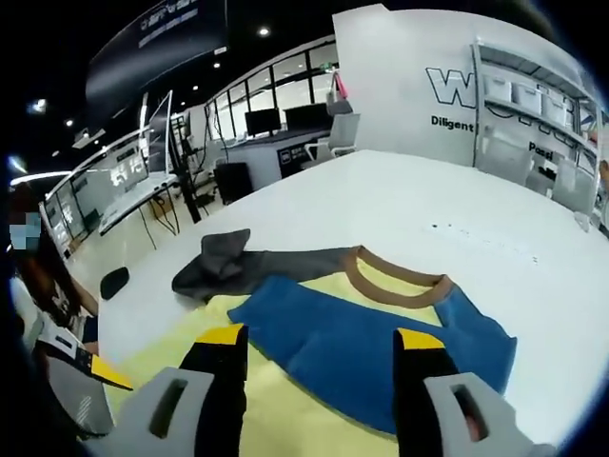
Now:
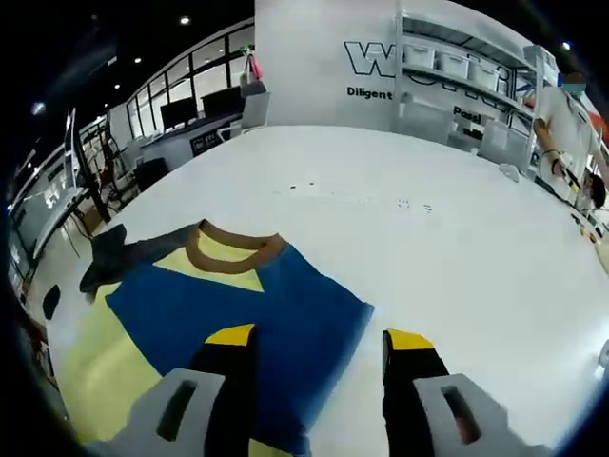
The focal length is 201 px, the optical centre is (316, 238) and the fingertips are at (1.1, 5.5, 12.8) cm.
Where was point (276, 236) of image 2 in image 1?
[445, 276]
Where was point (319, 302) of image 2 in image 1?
[485, 337]
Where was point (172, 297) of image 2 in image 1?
[342, 327]
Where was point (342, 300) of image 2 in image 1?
[499, 338]
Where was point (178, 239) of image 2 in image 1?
[330, 261]
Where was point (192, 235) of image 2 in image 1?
[349, 260]
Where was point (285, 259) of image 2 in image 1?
[455, 298]
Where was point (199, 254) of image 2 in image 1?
[366, 283]
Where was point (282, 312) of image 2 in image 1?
[460, 345]
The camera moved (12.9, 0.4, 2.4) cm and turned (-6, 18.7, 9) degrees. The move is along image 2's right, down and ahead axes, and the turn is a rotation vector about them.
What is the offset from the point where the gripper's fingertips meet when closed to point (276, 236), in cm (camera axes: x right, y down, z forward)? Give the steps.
Match in image 1: (445, 276)
Lens distortion: too large to triangulate
Estimated depth ≈ 22.7 cm
Right of the camera = (x - centre x) × depth / focal length = (276 - 316) × 22.7 / 201 = -4.5 cm
Down from the camera = (y - centre y) × depth / focal length = (236 - 238) × 22.7 / 201 = -0.2 cm
Offset = (right, down, depth) - fingertips = (-4.5, -0.2, 22.7) - (1.1, 5.5, 12.8) = (-5.6, -5.7, 9.9) cm
Between the fingers? no
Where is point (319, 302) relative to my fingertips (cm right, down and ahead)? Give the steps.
Match in image 1: (485, 337)
Lens distortion: too large to triangulate
Estimated depth ≈ 16.7 cm
Right of the camera ≈ 0.2 cm
Down from the camera ≈ 5.5 cm
Offset = (right, down, depth) - fingertips = (0.2, 5.5, 16.7) - (1.1, 5.5, 12.8) = (-0.9, 0.0, 3.9) cm
Between the fingers? no
